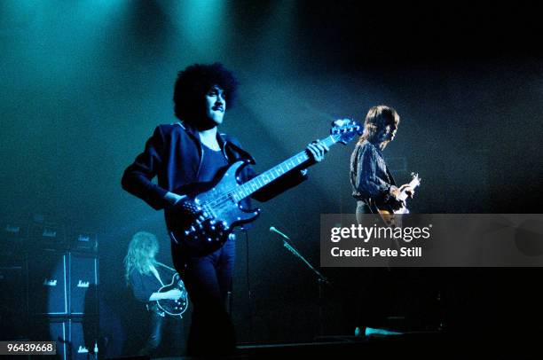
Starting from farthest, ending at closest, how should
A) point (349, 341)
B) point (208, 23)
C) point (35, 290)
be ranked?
point (208, 23) → point (35, 290) → point (349, 341)

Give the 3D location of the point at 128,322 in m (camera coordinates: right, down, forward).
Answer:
(-1.86, 1.85, 6.46)

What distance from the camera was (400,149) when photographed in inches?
273

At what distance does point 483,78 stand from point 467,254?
2.46 metres

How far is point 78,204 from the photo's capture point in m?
6.90

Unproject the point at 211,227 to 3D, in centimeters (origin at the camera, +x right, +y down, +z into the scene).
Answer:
(-35, 28, 294)

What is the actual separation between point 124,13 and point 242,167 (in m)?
3.87

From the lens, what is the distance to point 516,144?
680cm

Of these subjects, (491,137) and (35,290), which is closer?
(35,290)

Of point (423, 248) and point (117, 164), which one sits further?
point (117, 164)

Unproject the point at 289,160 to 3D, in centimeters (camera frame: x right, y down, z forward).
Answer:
(13, -14, 355)

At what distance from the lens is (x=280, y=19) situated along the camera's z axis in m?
6.73

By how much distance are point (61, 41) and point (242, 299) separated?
403 cm

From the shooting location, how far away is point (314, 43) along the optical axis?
689 cm

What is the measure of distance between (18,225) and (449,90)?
572cm

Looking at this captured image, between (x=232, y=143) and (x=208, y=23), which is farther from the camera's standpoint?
(x=208, y=23)

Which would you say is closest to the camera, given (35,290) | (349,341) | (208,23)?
(349,341)

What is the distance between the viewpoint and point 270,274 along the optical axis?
702 cm

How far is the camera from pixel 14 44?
5762 mm

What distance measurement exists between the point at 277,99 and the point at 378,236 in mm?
2746

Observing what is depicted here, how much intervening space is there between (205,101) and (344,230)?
3596 mm

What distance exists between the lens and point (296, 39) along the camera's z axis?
6.80 m

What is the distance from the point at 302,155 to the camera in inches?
141
